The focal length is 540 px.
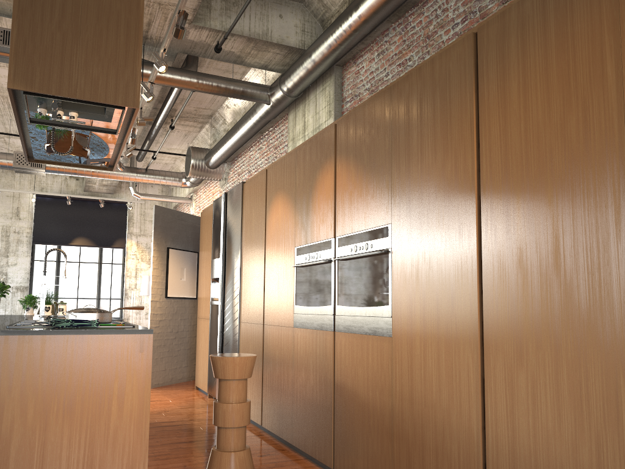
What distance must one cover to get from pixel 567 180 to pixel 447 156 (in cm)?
92

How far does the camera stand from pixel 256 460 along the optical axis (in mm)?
4908

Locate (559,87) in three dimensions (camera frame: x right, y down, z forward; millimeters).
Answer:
(1170, -779, 2557)

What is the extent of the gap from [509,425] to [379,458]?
1316mm

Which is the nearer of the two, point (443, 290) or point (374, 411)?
point (443, 290)

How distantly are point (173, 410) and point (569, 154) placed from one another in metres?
6.20

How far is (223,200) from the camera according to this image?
788 cm

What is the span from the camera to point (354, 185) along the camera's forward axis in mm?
4350

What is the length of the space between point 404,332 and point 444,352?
0.42 m

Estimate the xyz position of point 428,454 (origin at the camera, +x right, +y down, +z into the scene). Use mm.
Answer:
(710, 1238, 3305)

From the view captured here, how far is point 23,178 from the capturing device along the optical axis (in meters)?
15.1

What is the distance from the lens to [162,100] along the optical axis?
10.3 meters

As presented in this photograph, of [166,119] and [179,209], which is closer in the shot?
[166,119]

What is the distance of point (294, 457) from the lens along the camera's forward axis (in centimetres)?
502

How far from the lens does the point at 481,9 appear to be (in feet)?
14.5

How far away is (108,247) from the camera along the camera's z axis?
15.8 metres

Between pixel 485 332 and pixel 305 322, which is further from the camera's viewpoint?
pixel 305 322

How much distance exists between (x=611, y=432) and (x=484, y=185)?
1.37 m

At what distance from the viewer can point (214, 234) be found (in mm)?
8321

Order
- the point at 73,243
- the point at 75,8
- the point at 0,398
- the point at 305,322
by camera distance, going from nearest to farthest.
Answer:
the point at 0,398 → the point at 75,8 → the point at 305,322 → the point at 73,243

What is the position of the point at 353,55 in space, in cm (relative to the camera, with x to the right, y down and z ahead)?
(49, -232, 638)

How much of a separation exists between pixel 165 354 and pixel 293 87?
5.19 meters

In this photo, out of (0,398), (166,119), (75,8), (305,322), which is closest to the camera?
(0,398)
